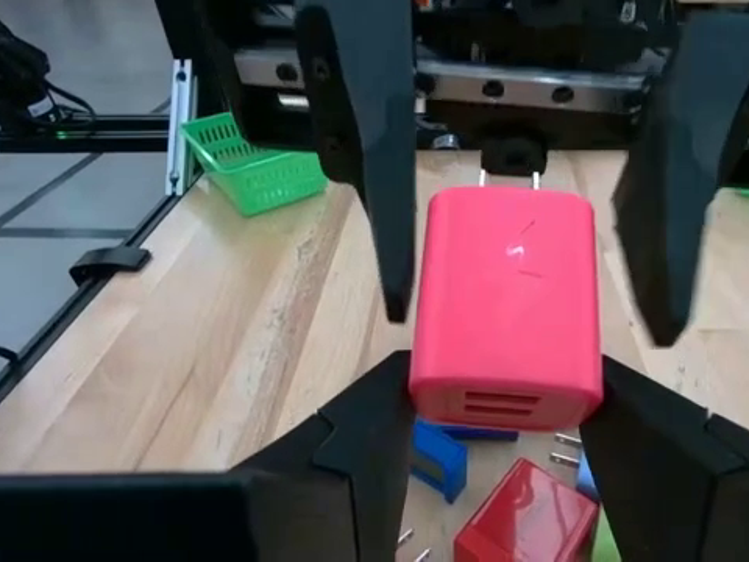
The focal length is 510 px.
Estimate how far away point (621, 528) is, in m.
0.082
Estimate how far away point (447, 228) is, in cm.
8.8
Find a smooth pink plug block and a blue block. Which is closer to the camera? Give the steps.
Smooth pink plug block: pixel (506, 364), depth: about 7.7 cm
Blue block: pixel (439, 451), depth: about 25.1 cm
Compare the depths: 7.7 < 25.1
Closer: smooth pink plug block
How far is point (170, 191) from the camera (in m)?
0.533
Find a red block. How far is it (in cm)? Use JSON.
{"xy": [529, 523], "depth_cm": 22.7}
